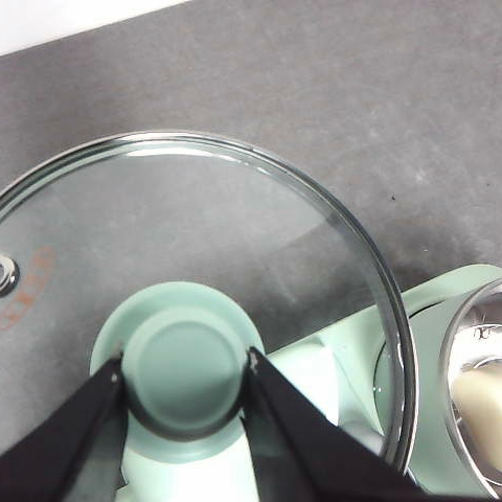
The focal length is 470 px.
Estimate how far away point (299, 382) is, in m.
0.325
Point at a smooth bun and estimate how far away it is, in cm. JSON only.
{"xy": [483, 403], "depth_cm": 30.3}
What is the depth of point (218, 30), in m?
0.521
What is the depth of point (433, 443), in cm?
29.2
